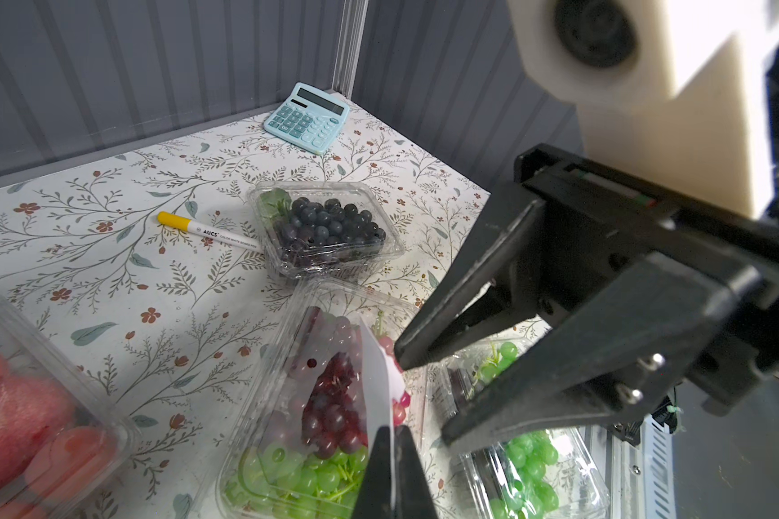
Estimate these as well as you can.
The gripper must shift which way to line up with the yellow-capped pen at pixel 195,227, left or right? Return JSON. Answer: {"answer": "left"}
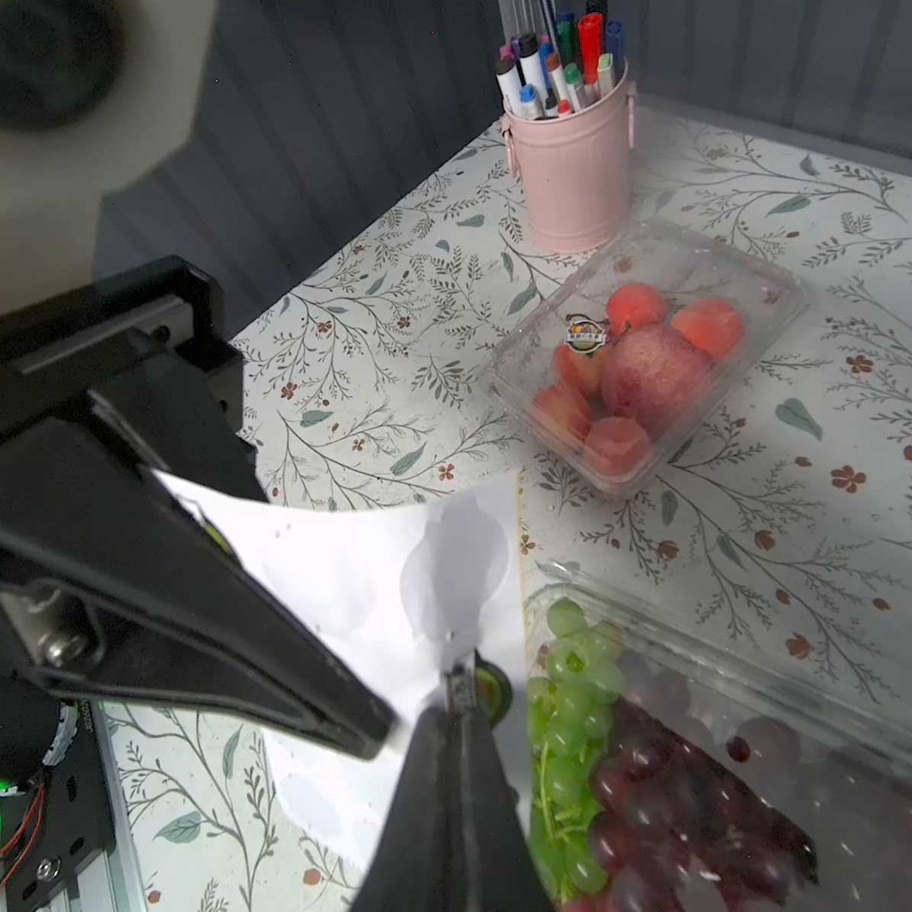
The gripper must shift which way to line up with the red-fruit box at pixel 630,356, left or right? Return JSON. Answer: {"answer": "right"}
